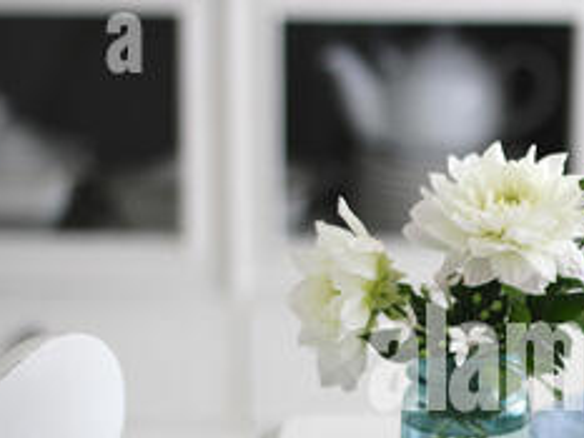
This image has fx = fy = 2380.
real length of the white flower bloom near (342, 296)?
0.12m.
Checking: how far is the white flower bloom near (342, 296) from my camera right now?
1.54m.
